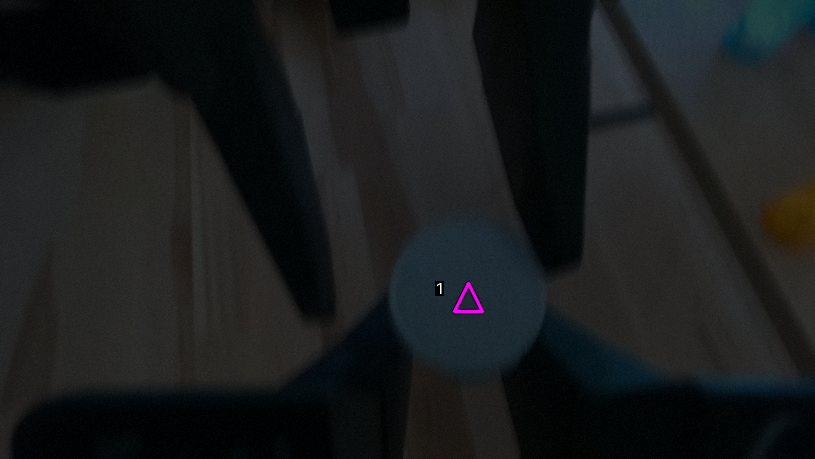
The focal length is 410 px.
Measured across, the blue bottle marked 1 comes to 27 mm.
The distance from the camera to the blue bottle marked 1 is 70 mm.
